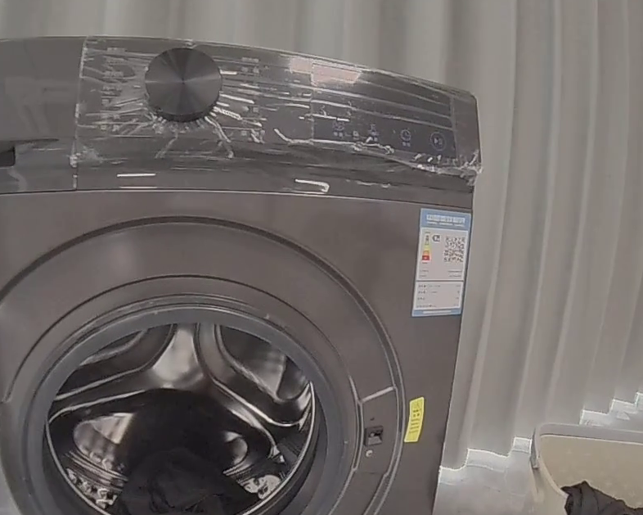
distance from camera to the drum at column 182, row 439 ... 66.3 cm
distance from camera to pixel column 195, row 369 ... 65.4 cm
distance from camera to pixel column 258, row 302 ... 37.8 cm
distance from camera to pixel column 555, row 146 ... 105.7 cm
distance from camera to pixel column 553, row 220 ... 115.6 cm
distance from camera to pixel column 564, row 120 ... 109.4 cm
